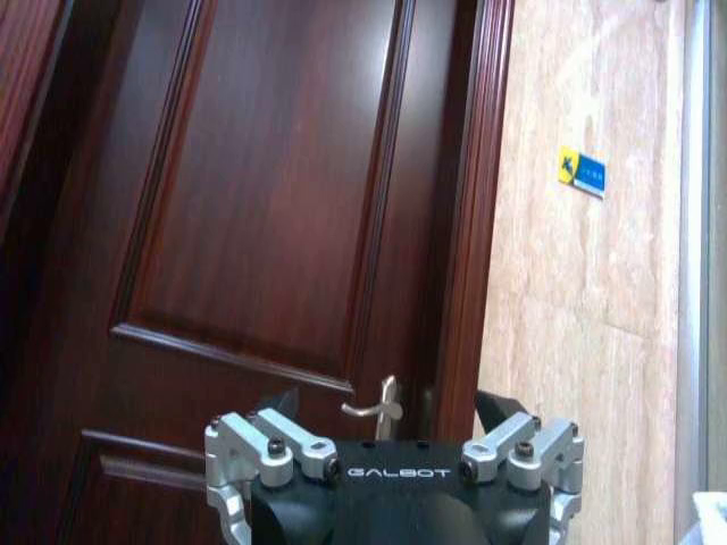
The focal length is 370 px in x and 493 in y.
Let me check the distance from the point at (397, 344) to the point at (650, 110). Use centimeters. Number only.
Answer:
74.9
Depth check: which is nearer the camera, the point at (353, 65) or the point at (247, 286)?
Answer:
point at (247, 286)
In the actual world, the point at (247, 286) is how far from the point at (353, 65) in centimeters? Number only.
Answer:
43.0
